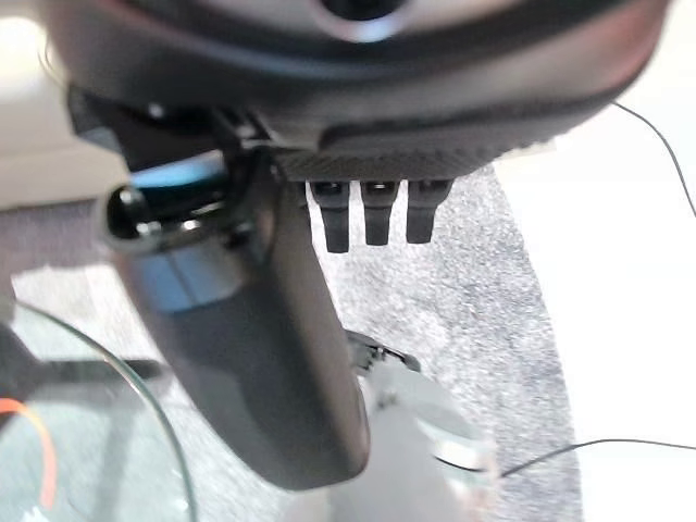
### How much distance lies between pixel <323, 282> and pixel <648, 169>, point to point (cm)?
About 86.4cm.

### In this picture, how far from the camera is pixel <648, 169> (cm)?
About 65.0cm from the camera.

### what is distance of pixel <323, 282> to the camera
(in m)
Around 0.082m.

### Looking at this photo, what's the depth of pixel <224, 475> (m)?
It's roughly 0.549m from the lens.

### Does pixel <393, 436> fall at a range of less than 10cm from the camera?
no

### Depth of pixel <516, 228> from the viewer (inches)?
It's about 24.7in away.

